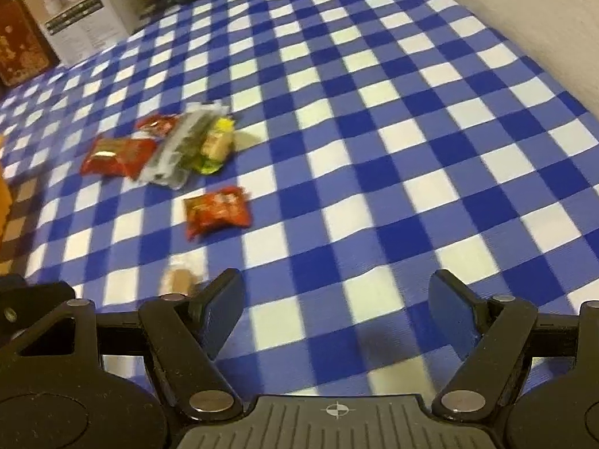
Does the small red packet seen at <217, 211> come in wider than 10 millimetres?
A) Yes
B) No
A
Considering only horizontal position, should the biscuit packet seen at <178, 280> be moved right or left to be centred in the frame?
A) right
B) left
A
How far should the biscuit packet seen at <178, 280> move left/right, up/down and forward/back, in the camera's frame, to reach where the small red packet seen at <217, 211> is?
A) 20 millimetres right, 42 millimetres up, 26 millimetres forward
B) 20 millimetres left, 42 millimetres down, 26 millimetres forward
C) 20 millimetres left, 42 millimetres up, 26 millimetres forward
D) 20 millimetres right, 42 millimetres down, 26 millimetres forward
A
